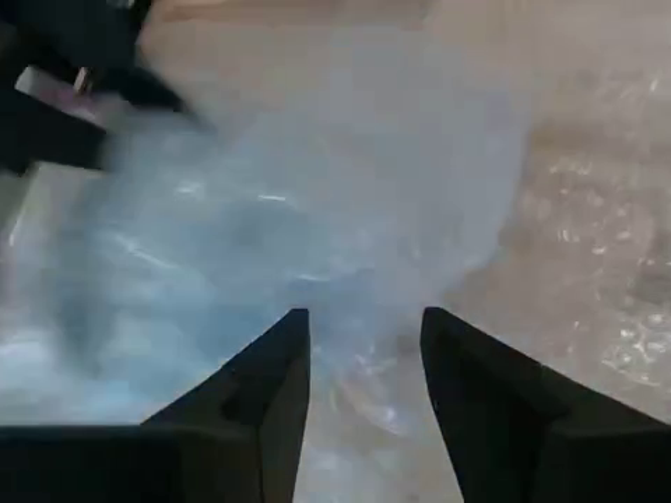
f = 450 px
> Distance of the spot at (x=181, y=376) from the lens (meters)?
0.305 meters.
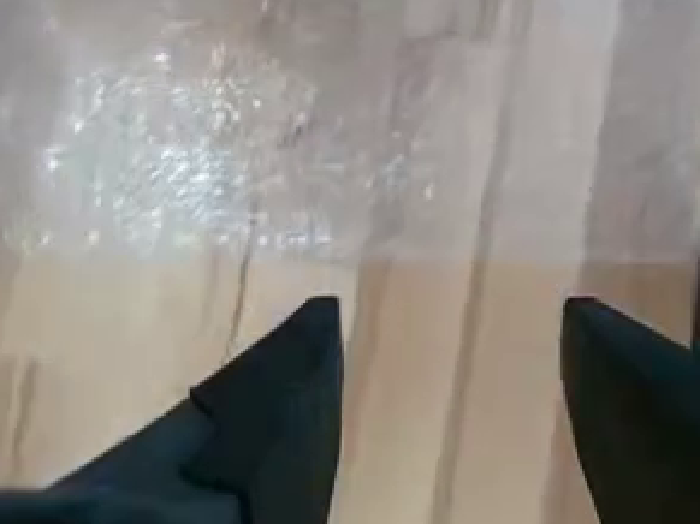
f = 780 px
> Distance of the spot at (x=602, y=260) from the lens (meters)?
0.314 meters.
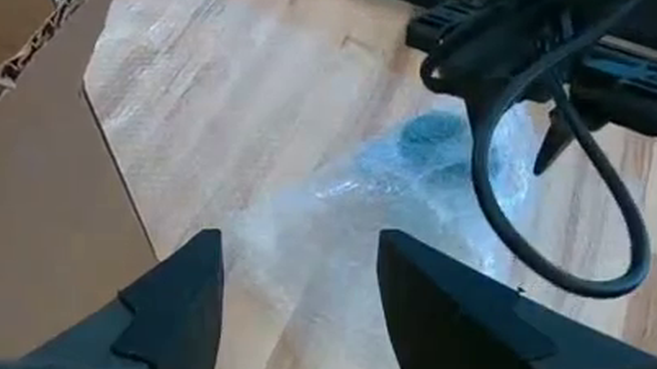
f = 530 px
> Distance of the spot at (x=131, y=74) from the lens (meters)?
0.590 meters.
